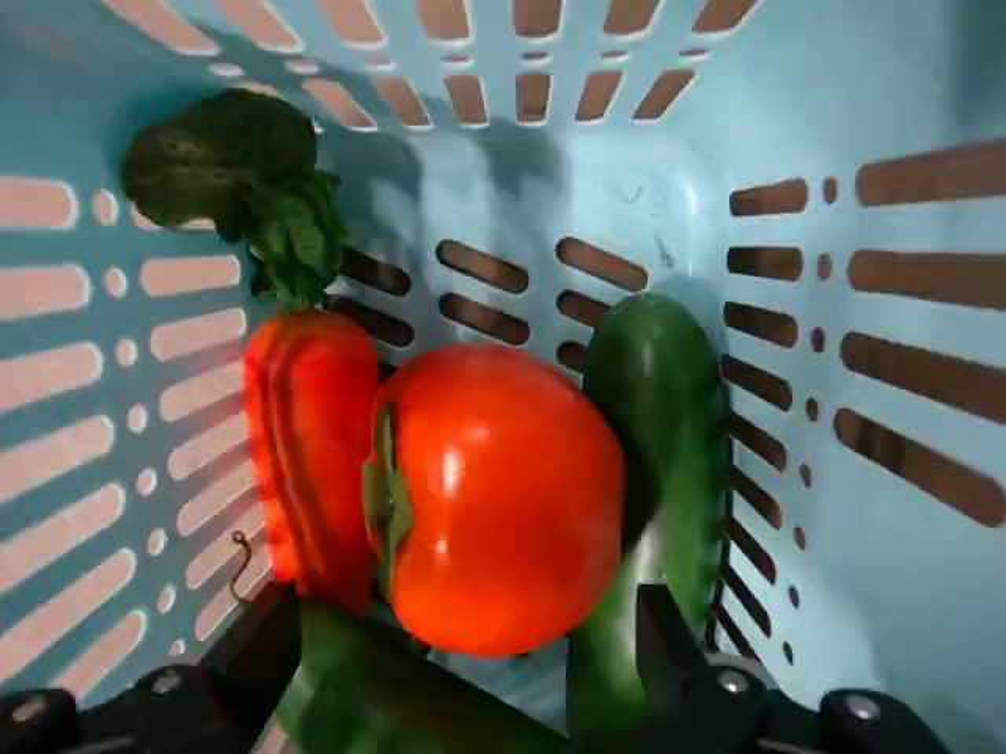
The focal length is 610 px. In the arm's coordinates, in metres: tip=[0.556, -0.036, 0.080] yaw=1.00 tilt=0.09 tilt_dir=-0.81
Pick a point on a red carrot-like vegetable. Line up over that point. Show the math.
Red carrot-like vegetable: pixel (310, 456)
Where the gripper would land: (471, 592)
Gap right in the image ≈ -0.052 m
Gap up in the image ≈ 0.025 m
Image right, in the arm's axes = (cos(yaw), sin(yaw)) = (cos(1.00), sin(1.00)) = (0.540, 0.841)
Image up, in the arm's axes = (-sin(yaw), cos(yaw)) = (-0.841, 0.540)
Move = gap right * image right + gap up * image up = -0.052 * (0.540, 0.841) + 0.025 * (-0.841, 0.540) = (-0.049, -0.030) m
New position = tip + move = (0.556, -0.036) + (-0.049, -0.030) = (0.507, -0.066) m
Length of the move = sqrt((-0.049)^2 + (-0.030)^2) = 0.057 m
Lined up before the move (within 0.02 m)? 0.057 >= 0.02, so no
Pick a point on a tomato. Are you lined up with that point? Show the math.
Tomato: pixel (500, 495)
Where the gripper would land: (471, 592)
Gap right in the image ≈ 0.008 m
Gap up in the image ≈ 0.028 m
Image right, in the arm's axes = (cos(yaw), sin(yaw)) = (cos(1.00), sin(1.00)) = (0.540, 0.841)
Image up, in the arm's axes = (-sin(yaw), cos(yaw)) = (-0.841, 0.540)
Move = gap right * image right + gap up * image up = 0.008 * (0.540, 0.841) + 0.028 * (-0.841, 0.540) = (-0.019, 0.022) m
New position = tip + move = (0.556, -0.036) + (-0.019, 0.022) = (0.537, -0.014) m
Length of the move = sqrt((-0.019)^2 + 0.022^2) = 0.029 m
Lined up (within 0.02 m)? 0.029 >= 0.02, so no
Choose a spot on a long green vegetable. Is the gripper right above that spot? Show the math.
Long green vegetable: pixel (657, 470)
Where the gripper would land: (471, 592)
Gap right in the image ≈ 0.054 m
Gap up in the image ≈ 0.021 m
Image right, in the arm's axes = (cos(yaw), sin(yaw)) = (cos(1.00), sin(1.00)) = (0.540, 0.841)
Image up, in the arm's axes = (-sin(yaw), cos(yaw)) = (-0.841, 0.540)
Move = gap right * image right + gap up * image up = 0.054 * (0.540, 0.841) + 0.021 * (-0.841, 0.540) = (0.011, 0.057) m
New position = tip + move = (0.556, -0.036) + (0.011, 0.057) = (0.567, 0.021) m
Length of the move = sqrt(0.011^2 + 0.057^2) = 0.058 m
Lined up (within 0.02 m)? 0.058 >= 0.02, so no
